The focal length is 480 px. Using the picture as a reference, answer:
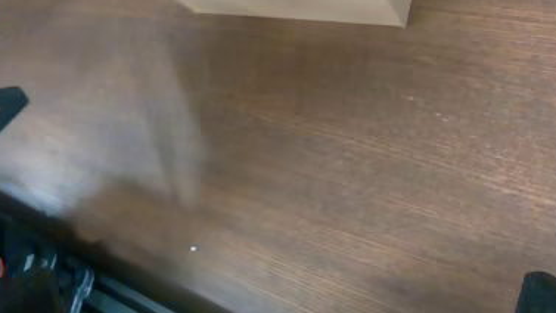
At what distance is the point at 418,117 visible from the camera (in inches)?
12.28

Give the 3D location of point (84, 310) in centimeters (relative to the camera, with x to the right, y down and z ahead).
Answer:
(-15.5, 12.3, 39.9)

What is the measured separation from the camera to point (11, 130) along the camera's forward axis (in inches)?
20.25

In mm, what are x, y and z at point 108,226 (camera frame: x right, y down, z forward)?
(-147, 60, 425)

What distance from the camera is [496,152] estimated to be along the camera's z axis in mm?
286

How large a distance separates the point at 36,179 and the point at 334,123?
31.6cm

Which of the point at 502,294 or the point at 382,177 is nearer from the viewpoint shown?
the point at 502,294

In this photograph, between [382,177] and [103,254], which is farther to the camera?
[103,254]

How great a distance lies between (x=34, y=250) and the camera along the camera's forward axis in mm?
423

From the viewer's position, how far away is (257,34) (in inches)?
15.10

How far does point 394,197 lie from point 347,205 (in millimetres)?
33

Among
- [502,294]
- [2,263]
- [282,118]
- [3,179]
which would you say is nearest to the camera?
[502,294]

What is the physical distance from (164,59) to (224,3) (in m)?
0.087

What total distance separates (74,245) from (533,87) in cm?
39.1

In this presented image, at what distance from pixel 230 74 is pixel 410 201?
0.177m

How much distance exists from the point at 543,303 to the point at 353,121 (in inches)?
9.88

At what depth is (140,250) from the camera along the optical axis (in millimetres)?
404

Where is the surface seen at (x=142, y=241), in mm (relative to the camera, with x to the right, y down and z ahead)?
(-111, 69, 404)

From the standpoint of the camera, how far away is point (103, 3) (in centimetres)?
47.9

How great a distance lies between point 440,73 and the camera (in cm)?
30.9

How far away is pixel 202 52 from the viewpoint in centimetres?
40.8

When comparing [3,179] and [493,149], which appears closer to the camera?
[493,149]

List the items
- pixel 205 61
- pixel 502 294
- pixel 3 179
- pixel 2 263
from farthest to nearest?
pixel 3 179 > pixel 2 263 > pixel 205 61 > pixel 502 294
